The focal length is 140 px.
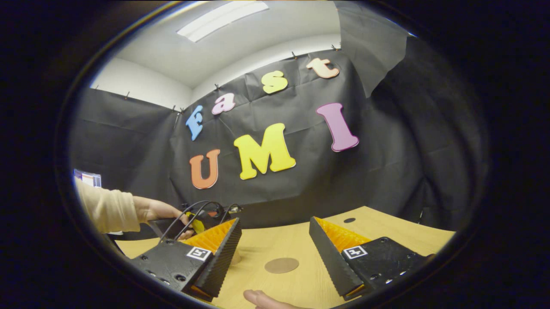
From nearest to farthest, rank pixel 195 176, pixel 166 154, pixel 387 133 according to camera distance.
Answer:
pixel 387 133, pixel 195 176, pixel 166 154

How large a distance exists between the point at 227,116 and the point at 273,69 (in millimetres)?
622

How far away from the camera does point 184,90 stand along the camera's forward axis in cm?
172.9

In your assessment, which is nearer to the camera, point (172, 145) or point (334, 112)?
point (334, 112)

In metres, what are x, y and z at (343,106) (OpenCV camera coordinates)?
(0.377, -0.327, 0.657)

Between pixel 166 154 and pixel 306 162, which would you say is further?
pixel 166 154

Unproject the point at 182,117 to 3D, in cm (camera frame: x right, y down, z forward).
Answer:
(-107.5, -52.7, 123.9)

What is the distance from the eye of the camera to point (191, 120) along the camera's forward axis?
1.164 metres

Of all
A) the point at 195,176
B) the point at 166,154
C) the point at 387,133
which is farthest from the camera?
the point at 166,154

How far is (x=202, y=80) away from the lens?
191.6 centimetres

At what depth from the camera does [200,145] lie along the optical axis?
1026 mm

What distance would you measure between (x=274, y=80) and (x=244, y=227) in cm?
122.1

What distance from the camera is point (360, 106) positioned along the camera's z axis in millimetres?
617

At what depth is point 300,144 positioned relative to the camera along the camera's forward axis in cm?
74.7

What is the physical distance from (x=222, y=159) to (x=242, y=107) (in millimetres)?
472

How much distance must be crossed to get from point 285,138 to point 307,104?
11.38 inches

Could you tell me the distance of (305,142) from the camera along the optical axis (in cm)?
73.4

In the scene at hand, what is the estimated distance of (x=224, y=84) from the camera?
113.2 cm

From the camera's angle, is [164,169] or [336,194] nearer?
[336,194]

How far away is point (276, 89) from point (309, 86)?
245mm

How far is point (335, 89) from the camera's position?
27.81 inches

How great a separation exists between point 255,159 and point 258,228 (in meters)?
0.483

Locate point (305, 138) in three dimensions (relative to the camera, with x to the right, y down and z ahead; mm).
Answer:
(159, -122, 739)
